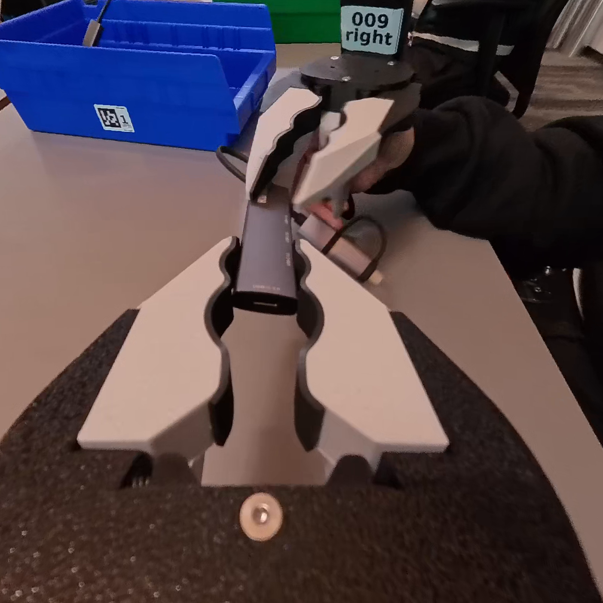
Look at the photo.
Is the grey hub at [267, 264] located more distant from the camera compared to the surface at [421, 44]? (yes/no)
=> No.
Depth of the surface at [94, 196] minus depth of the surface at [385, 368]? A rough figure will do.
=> The surface at [94, 196] sits deeper in the scene than the surface at [385, 368], by 24 centimetres.
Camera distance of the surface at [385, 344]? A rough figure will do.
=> The depth at the surface at [385, 344] is 9 centimetres.
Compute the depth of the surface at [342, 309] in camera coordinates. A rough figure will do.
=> The z-distance from the camera to the surface at [342, 309] is 10 centimetres.
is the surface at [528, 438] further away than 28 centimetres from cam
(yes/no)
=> No.
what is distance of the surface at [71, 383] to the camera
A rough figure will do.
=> In this image, the depth of the surface at [71, 383] is roughly 7 centimetres.
